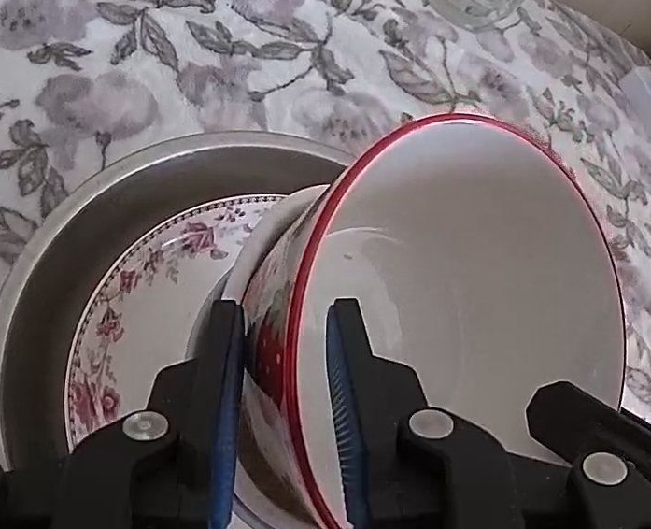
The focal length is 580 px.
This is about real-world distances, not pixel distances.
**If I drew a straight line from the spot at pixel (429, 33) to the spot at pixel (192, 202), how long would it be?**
0.287 m

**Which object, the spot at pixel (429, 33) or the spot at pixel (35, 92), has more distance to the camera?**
the spot at pixel (429, 33)

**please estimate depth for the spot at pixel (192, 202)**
0.230 m

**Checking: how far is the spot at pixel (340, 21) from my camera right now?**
0.378 m

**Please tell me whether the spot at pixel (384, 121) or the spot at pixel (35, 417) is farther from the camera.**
the spot at pixel (384, 121)

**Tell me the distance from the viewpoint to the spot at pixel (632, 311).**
0.416 m

